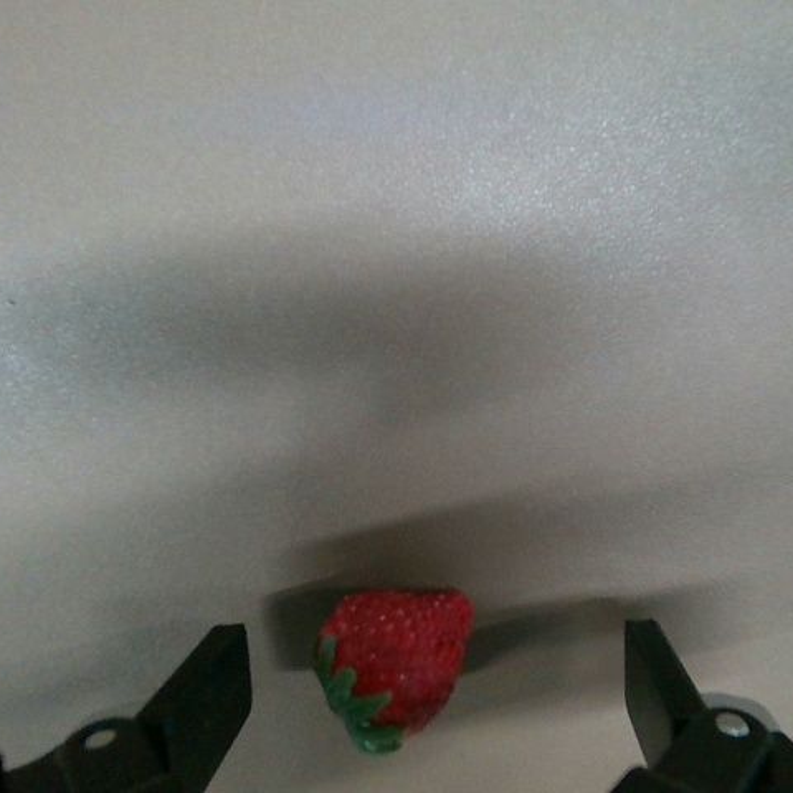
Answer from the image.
The width of the strawberry is 0.031 metres.
